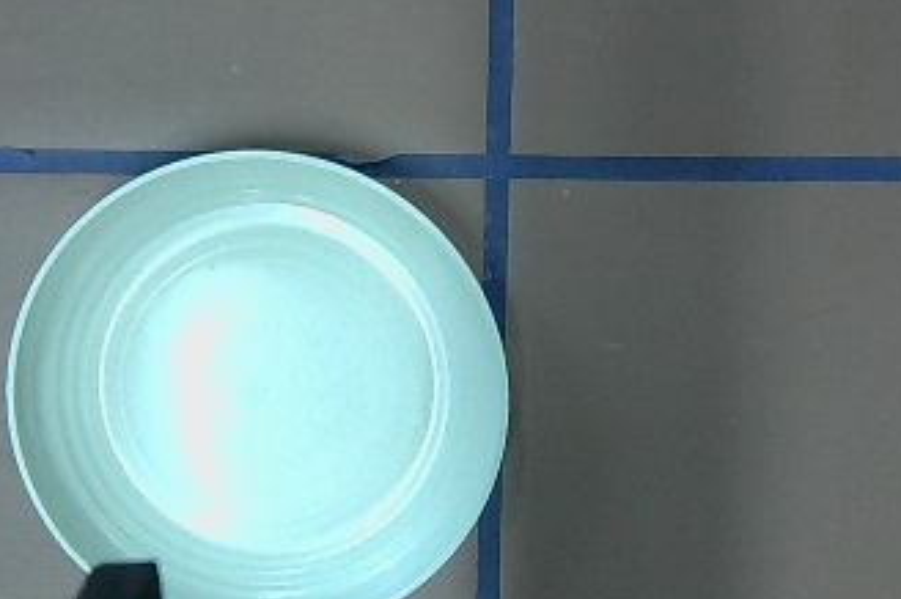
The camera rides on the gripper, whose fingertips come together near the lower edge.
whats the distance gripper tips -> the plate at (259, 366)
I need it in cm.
37.4 centimeters.
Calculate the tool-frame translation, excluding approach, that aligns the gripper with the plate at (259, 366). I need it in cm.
9.9 centimeters to the left, 7.3 centimeters down.
